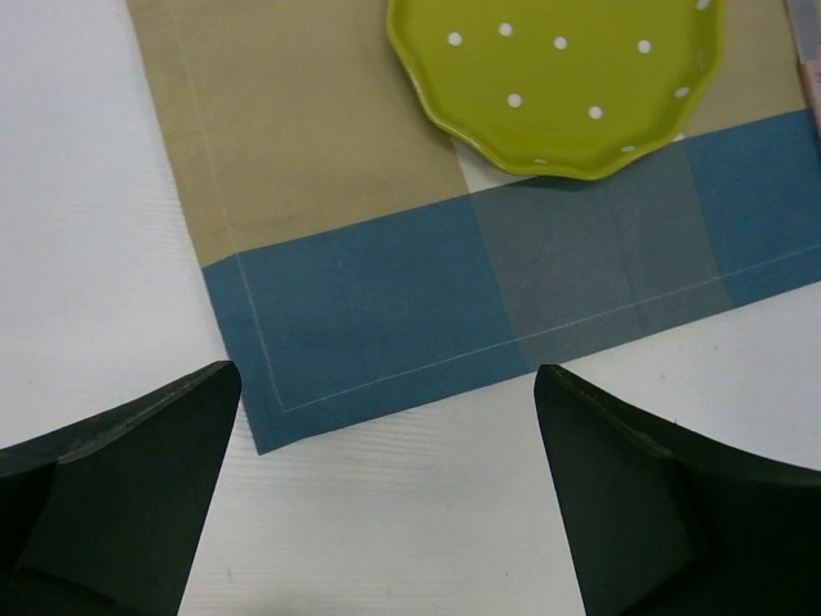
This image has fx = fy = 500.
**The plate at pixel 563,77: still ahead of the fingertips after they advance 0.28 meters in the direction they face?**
no

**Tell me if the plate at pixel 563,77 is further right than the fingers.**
yes

